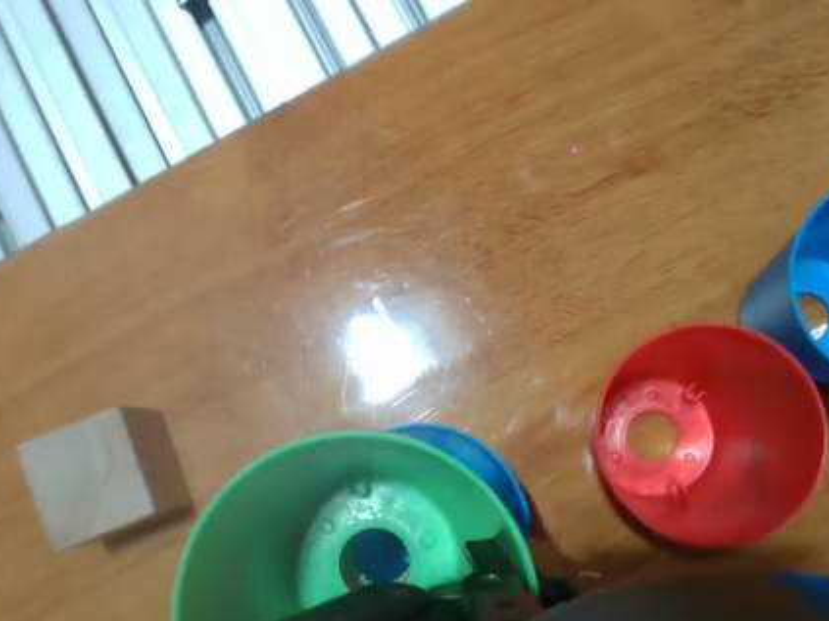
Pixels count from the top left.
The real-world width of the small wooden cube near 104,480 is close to six centimetres.
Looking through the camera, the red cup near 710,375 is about thirty-seven centimetres away.
